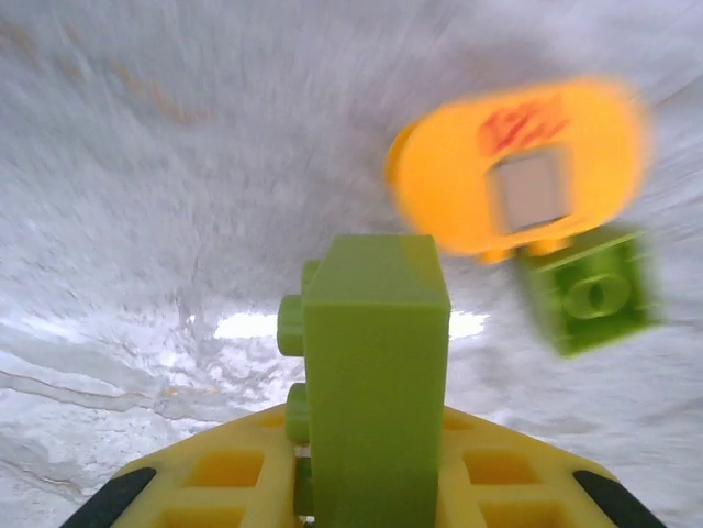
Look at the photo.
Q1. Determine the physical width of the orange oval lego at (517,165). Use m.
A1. My estimate is 0.042 meters.

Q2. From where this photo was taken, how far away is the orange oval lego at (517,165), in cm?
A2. Roughly 10.7 centimeters from the viewpoint.

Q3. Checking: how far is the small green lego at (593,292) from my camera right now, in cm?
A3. Somewhere near 12.9 centimeters.

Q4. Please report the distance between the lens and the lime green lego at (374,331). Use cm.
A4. The lime green lego at (374,331) sits about 5.3 centimeters away.

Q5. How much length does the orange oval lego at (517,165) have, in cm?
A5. About 6.4 centimeters.

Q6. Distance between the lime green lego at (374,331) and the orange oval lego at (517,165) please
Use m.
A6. Around 0.073 meters.

